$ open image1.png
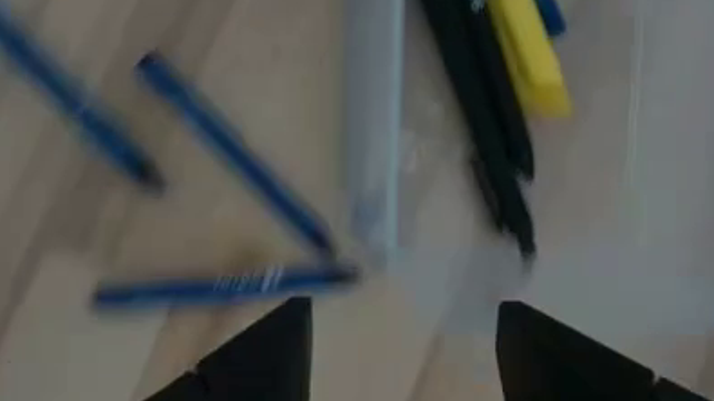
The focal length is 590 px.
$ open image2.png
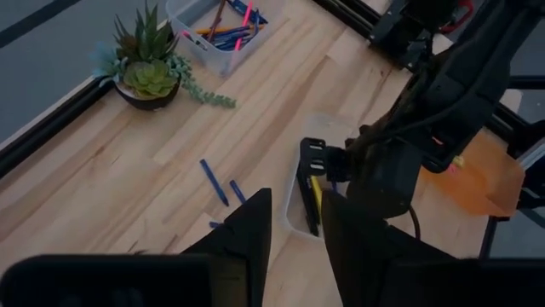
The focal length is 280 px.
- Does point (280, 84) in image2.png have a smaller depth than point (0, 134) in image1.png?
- nope
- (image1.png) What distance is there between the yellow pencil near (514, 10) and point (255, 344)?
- around 16.8 cm
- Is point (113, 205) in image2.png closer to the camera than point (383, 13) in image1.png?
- nope
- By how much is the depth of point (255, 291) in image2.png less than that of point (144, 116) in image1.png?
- 11.5 cm
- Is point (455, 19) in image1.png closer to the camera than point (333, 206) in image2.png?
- nope
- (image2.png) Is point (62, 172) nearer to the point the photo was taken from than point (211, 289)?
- nope
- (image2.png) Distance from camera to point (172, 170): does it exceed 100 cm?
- nope
